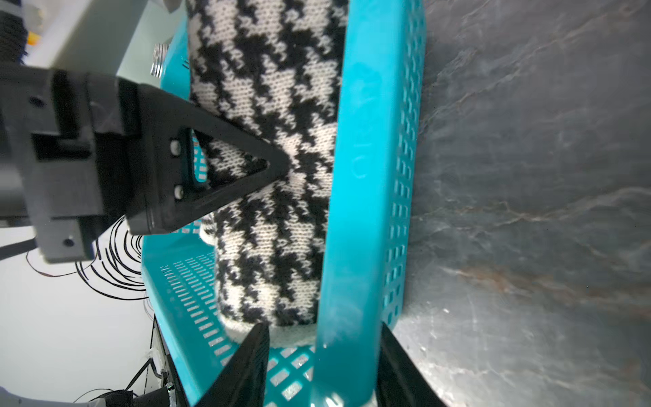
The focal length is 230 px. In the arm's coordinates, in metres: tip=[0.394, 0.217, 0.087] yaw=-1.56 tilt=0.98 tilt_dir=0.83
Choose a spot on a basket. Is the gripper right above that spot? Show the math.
Basket: pixel (374, 202)
Going straight down, the gripper lands at: (408, 300)
Gap right in the picture ≈ 0.034 m (measured in the arm's xy plane; from this camera angle, the point appears left of the landing spot)
Gap up in the picture ≈ 0.048 m
Picture right, in the arm's axes = (cos(yaw), sin(yaw)) = (cos(-1.56), sin(-1.56)) = (0.011, -1.000)
Picture up, in the arm's axes = (-sin(yaw), cos(yaw)) = (1.000, 0.011)
Move = gap right × picture right + gap up × picture up = 0.034 × (0.011, -1.000) + 0.048 × (1.000, 0.011) = (0.048, -0.033) m
New position = tip + move = (0.394, 0.217) + (0.048, -0.033) = (0.442, 0.184) m
Distance to move = √(0.048² + (-0.033)²) = 0.058 m
Lined up (within 0.02 m)? 0.058 ≥ 0.02, so no
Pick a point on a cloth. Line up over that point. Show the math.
Cloth: pixel (265, 48)
Going straight down, the gripper lands at: (408, 300)
Gap right in the picture ≈ -0.025 m
Gap up in the picture ≈ 0.128 m
Picture right, in the arm's axes = (cos(yaw), sin(yaw)) = (cos(-1.56), sin(-1.56)) = (0.011, -1.000)
Picture up, in the arm's axes = (-sin(yaw), cos(yaw)) = (1.000, 0.011)
Move = gap right × picture right + gap up × picture up = -0.025 × (0.011, -1.000) + 0.128 × (1.000, 0.011) = (0.128, 0.026) m
New position = tip + move = (0.394, 0.217) + (0.128, 0.026) = (0.522, 0.243) m
Distance to move = √(0.128² + 0.026²) = 0.131 m
Lined up already (within 0.02 m)? 0.131 ≥ 0.02, so no
